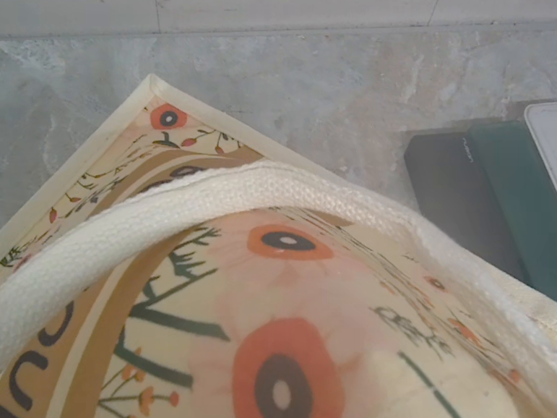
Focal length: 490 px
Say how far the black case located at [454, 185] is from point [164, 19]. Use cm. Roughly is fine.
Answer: 34 cm
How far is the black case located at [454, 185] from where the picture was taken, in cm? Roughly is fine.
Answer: 48 cm
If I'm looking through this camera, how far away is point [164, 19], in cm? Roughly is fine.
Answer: 54 cm
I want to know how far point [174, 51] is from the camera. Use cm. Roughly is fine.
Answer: 52 cm
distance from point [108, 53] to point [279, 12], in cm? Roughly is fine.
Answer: 19 cm
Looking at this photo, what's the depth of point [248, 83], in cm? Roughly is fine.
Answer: 51 cm
